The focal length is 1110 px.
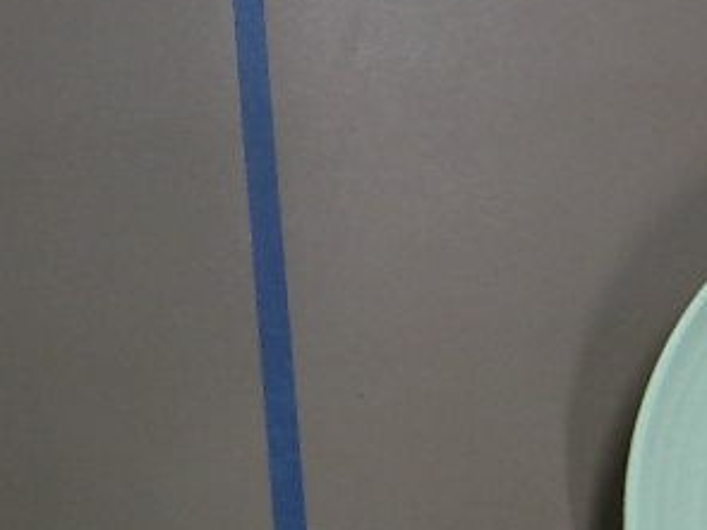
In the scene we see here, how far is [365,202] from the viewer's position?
14.01 inches

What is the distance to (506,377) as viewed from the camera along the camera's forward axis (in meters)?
0.35

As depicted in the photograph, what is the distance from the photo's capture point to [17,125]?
0.35 metres

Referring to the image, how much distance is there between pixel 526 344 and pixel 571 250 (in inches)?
1.34

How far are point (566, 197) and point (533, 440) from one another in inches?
3.09

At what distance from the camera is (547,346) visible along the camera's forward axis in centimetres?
35.3

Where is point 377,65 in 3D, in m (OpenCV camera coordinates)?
(0.008, -0.065, 0.364)

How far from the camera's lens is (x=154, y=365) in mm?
341

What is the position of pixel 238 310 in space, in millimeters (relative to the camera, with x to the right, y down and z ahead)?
(-36, 14, 346)

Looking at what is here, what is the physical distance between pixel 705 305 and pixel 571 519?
3.02 inches

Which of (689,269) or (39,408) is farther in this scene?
(689,269)

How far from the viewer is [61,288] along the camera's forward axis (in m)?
0.34

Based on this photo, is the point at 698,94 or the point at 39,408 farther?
the point at 698,94

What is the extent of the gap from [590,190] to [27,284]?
182 millimetres

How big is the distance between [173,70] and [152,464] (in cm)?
12.6

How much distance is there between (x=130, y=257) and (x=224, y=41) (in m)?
0.08

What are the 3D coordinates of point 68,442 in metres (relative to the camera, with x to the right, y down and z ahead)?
(-0.088, 0.055, 0.335)

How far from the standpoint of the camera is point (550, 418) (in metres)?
0.35

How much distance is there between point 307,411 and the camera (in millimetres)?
343

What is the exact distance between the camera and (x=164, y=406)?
0.34 metres
